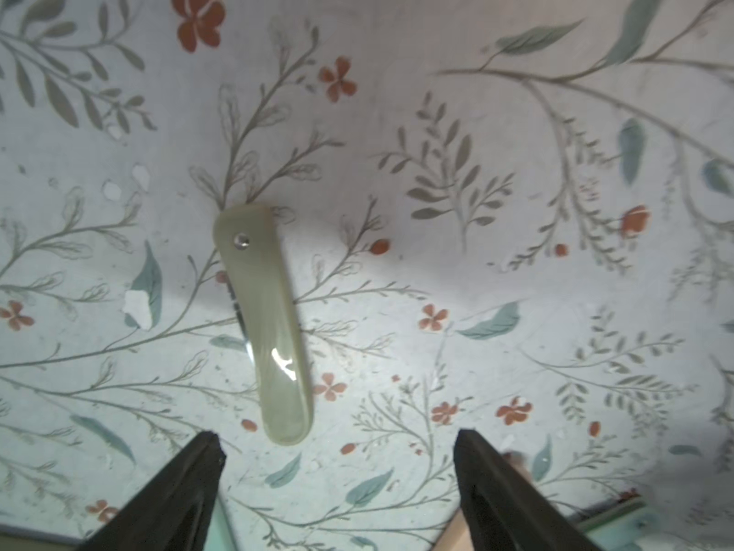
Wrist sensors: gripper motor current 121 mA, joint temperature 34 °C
<question>Tell me if the point at column 134, row 377 is nearer to the camera than 8cm.</question>
<answer>no</answer>
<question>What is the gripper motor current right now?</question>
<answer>The gripper motor current is 121 mA.</answer>
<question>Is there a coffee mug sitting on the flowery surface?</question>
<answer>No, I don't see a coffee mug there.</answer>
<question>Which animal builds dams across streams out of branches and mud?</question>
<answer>The beaver.</answer>
<question>Could you estimate how far the spot seen at column 264, row 325 is from the camera (centimetres)? Roughly is fine.</question>
<answer>13</answer>
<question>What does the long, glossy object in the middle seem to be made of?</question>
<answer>It looks like smooth, shiny plastic.</answer>
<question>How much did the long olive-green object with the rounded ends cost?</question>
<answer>The photo can't tell me that.</answer>
<question>How far away from the viewer does the point at column 391, row 376 sit (centimetres)? Roughly is fine.</question>
<answer>14</answer>
